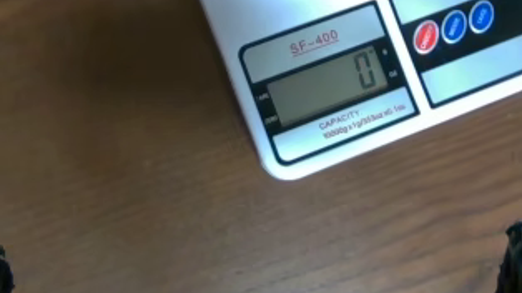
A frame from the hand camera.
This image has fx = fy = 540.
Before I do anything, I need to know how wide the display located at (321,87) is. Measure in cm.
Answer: ~2.0 cm
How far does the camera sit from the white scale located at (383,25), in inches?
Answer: ~9.6 in
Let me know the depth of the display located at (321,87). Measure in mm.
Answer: ~238 mm
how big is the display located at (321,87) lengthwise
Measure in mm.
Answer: ~51 mm
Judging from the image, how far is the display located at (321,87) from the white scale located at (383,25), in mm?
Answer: ~40 mm
